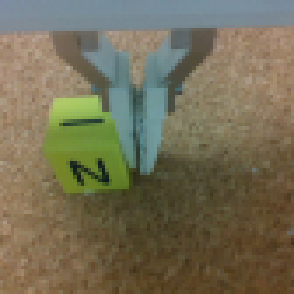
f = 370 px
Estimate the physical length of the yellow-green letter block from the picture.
43 mm
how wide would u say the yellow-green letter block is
29 mm
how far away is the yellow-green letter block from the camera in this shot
152 mm
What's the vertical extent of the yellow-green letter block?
42 mm
